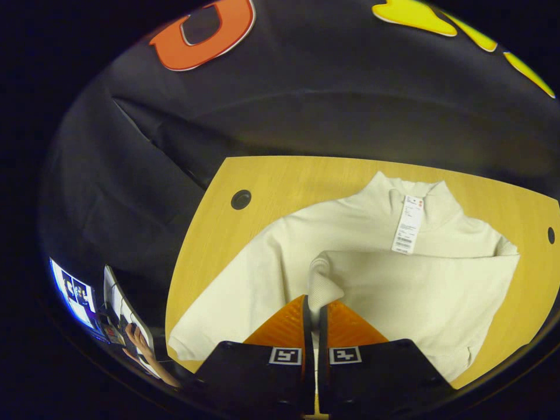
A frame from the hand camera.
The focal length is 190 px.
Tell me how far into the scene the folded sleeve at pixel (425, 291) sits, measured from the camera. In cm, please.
~18.9 centimetres
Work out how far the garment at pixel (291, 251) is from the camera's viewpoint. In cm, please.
~33.2 centimetres
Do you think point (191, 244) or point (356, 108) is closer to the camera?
point (356, 108)
